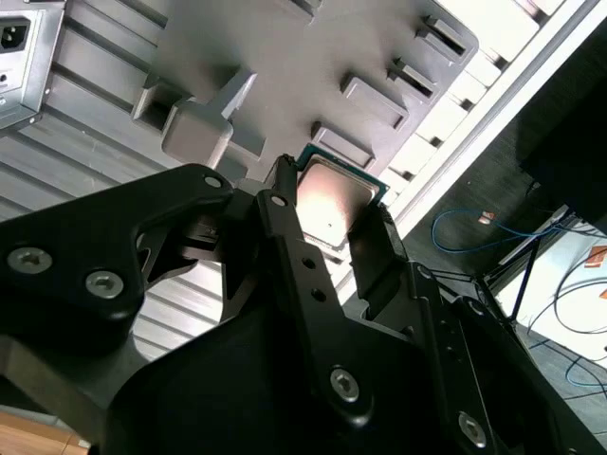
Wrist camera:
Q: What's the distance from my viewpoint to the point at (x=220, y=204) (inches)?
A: 4.1in
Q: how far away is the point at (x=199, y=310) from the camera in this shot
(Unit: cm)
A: 45.6cm
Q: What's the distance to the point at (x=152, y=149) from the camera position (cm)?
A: 34.9cm
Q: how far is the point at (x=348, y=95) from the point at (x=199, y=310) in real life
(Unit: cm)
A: 30.5cm
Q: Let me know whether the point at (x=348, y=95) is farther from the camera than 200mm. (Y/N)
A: Y
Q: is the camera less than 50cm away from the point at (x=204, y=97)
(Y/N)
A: Y
